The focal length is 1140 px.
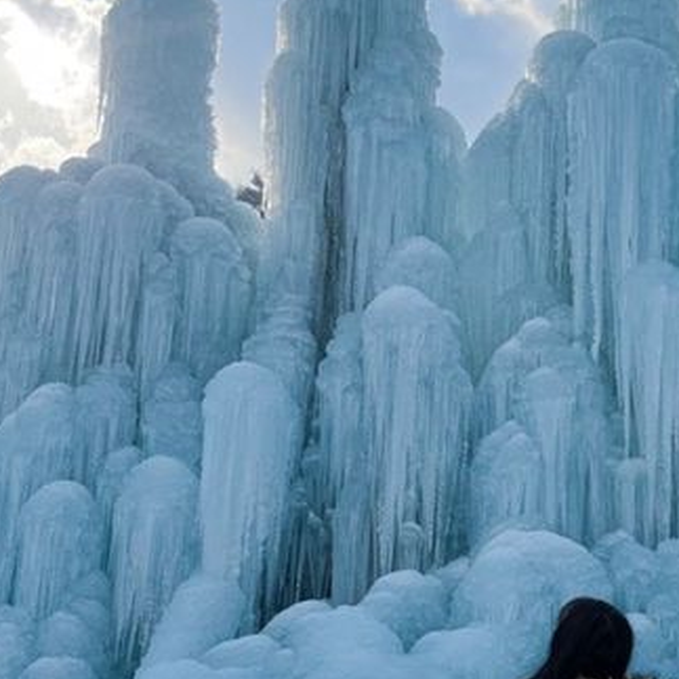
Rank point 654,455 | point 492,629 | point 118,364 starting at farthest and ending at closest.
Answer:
point 118,364
point 654,455
point 492,629

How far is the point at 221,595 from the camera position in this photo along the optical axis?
10105 mm

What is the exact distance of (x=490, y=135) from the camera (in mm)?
13556

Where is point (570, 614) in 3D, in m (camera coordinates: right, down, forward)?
(0.55, 0.66, 2.63)

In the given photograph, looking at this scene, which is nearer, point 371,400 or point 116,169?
point 371,400

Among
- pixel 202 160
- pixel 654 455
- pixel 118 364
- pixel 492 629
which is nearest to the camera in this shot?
pixel 492 629

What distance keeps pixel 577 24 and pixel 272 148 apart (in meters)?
4.12

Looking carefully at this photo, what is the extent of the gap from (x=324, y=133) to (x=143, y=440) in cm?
468

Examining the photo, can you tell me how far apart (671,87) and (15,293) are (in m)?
7.67

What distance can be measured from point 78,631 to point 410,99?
739cm

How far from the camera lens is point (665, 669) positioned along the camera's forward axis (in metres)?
8.93

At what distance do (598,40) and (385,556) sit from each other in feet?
22.6

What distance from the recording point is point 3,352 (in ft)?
43.0

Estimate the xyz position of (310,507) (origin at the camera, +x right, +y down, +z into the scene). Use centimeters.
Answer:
(-31, 176, 1191)

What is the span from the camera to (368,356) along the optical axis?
11.5 m

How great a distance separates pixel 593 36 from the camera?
13.9m

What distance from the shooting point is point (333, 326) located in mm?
13329

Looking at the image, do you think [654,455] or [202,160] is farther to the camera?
[202,160]

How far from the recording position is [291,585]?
11.8 m

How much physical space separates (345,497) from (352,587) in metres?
0.93

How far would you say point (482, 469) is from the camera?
1075 centimetres

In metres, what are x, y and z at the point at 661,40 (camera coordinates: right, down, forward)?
(3.84, -3.56, 13.67)

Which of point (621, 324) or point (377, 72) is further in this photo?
point (377, 72)
